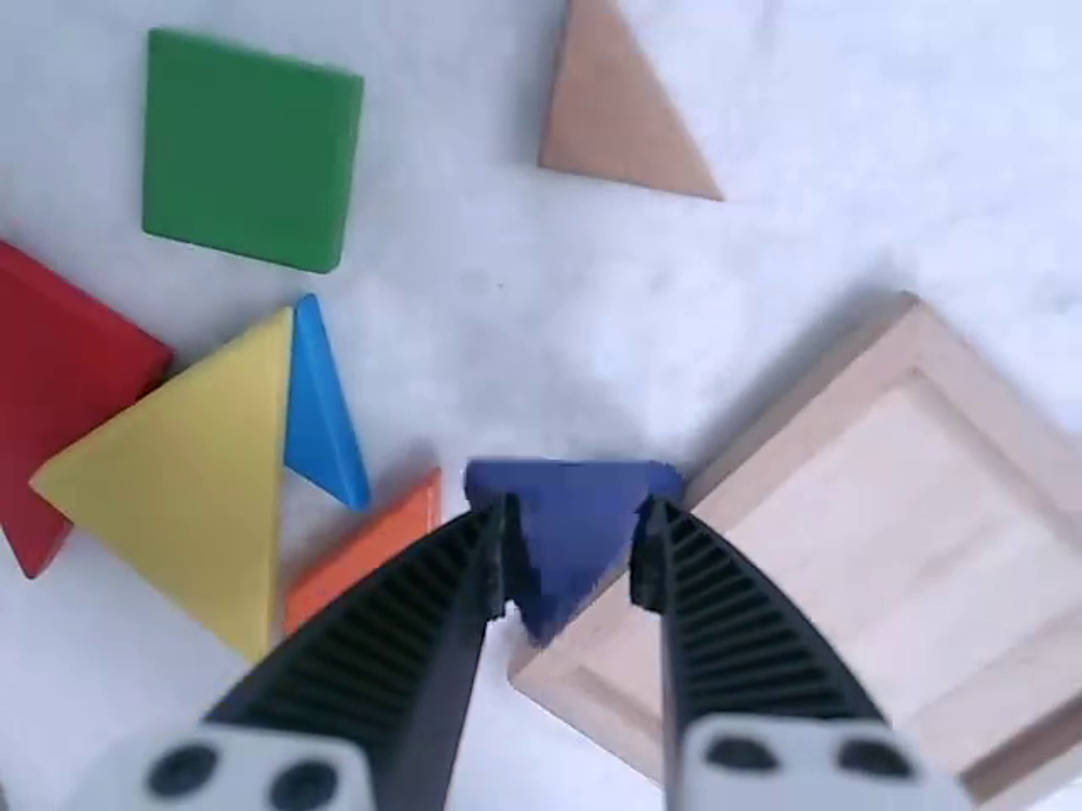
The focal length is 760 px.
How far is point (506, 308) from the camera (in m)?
0.148
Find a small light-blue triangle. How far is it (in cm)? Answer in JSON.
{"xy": [323, 413], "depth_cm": 14.9}
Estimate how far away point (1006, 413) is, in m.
0.152
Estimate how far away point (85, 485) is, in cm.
14.8
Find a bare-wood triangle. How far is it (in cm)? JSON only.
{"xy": [619, 119], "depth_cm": 12.7}
